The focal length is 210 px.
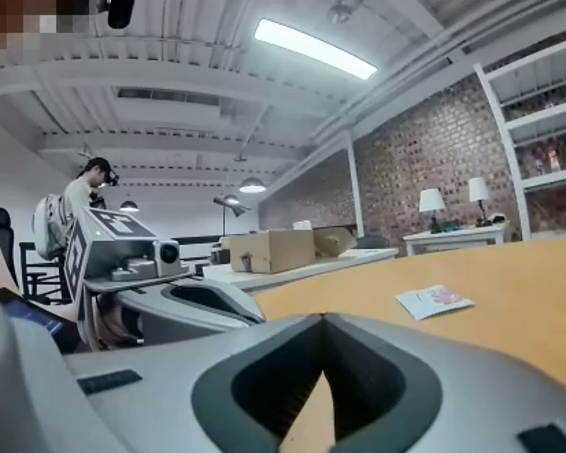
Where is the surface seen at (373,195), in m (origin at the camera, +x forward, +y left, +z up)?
(2.644, -1.245, 0.430)

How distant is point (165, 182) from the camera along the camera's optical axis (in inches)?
191.23

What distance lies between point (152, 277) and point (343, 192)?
128.91 inches

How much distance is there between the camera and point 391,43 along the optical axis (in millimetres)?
1496

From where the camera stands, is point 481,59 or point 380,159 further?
point 380,159

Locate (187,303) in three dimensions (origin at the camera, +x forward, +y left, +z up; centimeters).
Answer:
(13.4, 6.5, -5.1)

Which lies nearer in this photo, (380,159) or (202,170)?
(380,159)

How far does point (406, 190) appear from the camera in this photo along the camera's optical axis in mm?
2151

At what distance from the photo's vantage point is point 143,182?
4.655 meters

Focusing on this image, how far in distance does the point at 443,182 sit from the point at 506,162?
2.197 feet

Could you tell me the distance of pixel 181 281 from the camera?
0.587 ft

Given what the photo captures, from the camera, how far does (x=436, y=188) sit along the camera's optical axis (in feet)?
5.839

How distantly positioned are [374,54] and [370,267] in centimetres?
243.7

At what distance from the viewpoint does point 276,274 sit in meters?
0.613

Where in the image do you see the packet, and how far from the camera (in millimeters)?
[436,301], 233 millimeters

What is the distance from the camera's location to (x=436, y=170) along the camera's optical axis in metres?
1.747

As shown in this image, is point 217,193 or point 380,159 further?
point 217,193

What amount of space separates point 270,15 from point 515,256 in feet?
7.702
